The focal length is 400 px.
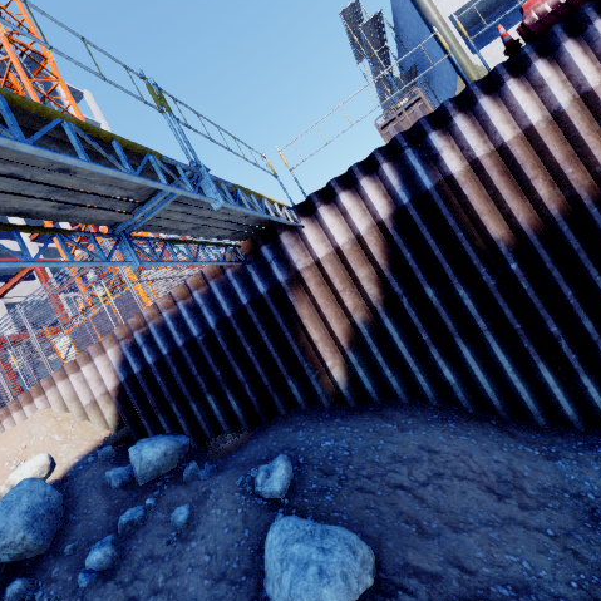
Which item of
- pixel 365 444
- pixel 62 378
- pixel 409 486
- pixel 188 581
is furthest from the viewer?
pixel 62 378

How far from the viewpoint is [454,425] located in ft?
24.4

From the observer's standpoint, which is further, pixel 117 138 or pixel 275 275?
pixel 275 275

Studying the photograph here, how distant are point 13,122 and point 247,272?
649cm

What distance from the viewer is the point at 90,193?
429 centimetres

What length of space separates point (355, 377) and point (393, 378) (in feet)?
2.60

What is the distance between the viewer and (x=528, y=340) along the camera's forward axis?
736cm

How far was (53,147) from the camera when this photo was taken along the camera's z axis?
338 cm

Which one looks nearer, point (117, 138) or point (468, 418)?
point (117, 138)

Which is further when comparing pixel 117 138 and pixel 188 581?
pixel 188 581

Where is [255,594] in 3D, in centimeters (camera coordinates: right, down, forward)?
(-59, 381, 527)

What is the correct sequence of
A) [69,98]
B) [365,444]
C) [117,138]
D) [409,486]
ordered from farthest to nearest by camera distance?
[69,98], [365,444], [409,486], [117,138]

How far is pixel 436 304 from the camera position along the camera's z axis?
7.78 metres

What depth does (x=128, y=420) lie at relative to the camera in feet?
33.6

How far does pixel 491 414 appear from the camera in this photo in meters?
7.73

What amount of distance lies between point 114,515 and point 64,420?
4408 millimetres

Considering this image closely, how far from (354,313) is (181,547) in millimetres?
5051

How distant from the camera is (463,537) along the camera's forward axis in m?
5.53

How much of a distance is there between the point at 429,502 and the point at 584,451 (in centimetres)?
298

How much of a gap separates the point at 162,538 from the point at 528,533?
5.50 m

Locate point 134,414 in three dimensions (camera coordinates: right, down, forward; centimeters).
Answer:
(-425, 292, 1033)

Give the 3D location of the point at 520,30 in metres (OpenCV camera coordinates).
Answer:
(4.14, -5.09, 7.51)

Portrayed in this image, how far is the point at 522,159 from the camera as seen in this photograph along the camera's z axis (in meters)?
7.11
